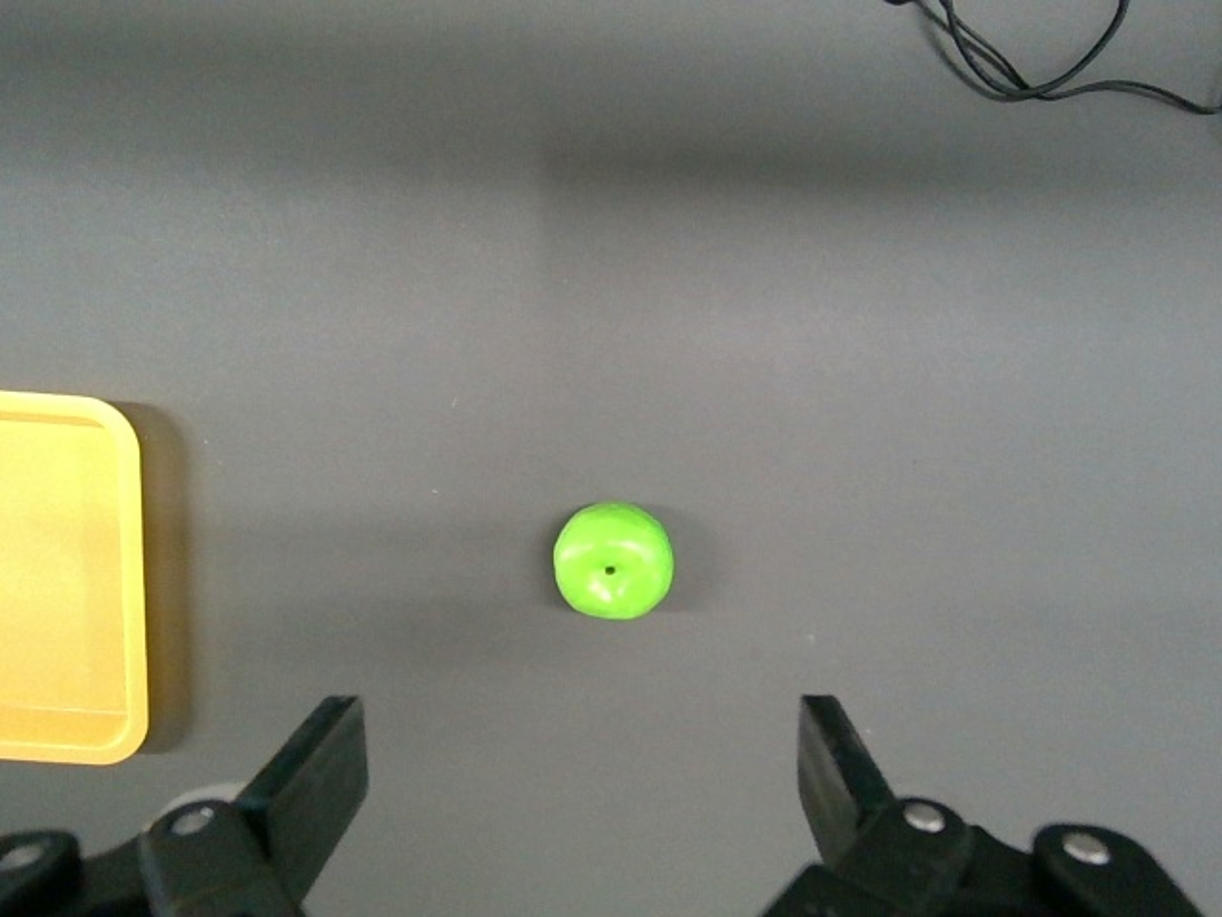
[INFO] the apple at <613, 554> physical width: 7.6 cm
[INFO] depth of the apple at <613, 554>: 46.5 cm
[INFO] Euclidean distance the apple at <613, 554> to the orange-yellow tray at <73, 669>: 42.5 cm
[INFO] the orange-yellow tray at <73, 669> distance to camera: 54.8 cm
